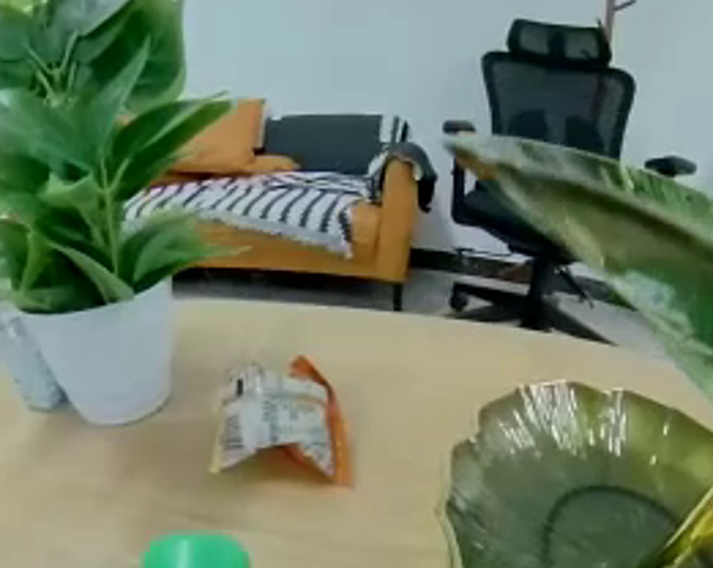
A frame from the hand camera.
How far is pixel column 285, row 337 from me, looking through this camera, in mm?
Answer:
approximately 388 millimetres
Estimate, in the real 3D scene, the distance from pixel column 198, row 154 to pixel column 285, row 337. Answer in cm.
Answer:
approximately 158.5 centimetres
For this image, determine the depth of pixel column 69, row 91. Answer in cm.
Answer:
approximately 21.1 centimetres
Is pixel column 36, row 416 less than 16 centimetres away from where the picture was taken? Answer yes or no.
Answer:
no
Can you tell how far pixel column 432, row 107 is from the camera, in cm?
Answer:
approximately 187.9 centimetres
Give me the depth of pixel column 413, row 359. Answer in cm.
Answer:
approximately 37.6 centimetres
